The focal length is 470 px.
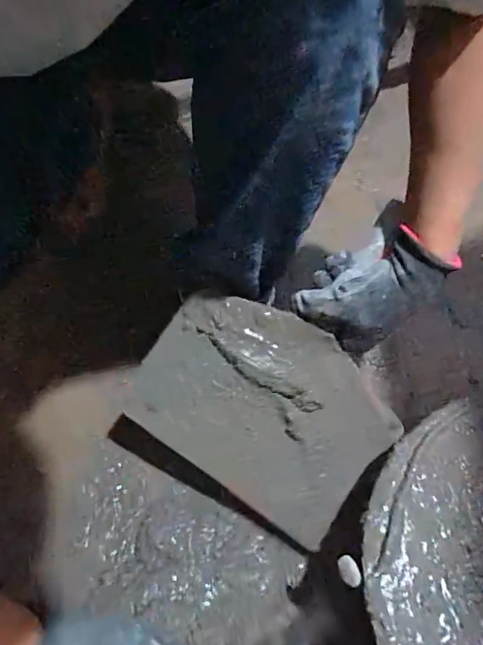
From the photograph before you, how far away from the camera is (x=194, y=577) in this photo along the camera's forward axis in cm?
45.8

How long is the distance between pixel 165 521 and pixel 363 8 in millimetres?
469

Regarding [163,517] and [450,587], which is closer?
[450,587]

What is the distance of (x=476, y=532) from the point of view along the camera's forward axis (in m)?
0.369

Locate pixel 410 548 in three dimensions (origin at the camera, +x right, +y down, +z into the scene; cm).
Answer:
(13.0, 17.4, 36.0)

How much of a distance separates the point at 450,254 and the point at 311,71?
207 millimetres

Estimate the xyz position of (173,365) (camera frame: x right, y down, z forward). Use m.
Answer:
(-0.067, 0.043, 0.468)

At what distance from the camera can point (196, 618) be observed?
0.438 m

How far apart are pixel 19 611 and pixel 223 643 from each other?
0.648 feet

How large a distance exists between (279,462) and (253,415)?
5.2cm

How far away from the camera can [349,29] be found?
25.8cm

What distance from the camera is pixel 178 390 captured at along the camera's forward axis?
18.38 inches

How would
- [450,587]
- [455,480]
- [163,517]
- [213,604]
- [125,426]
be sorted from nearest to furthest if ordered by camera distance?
[450,587] < [455,480] < [213,604] < [163,517] < [125,426]

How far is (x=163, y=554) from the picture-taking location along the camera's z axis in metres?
0.473

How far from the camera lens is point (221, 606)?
1.464 feet

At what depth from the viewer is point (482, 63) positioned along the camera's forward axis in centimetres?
33.1

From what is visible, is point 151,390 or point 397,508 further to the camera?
point 151,390

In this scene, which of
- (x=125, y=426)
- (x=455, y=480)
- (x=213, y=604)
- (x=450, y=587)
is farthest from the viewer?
(x=125, y=426)

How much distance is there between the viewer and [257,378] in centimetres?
46.6

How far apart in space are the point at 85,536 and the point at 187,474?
0.393 feet

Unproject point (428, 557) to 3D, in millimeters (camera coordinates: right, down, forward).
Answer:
(142, 179, 355)

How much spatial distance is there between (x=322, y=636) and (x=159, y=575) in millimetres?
164
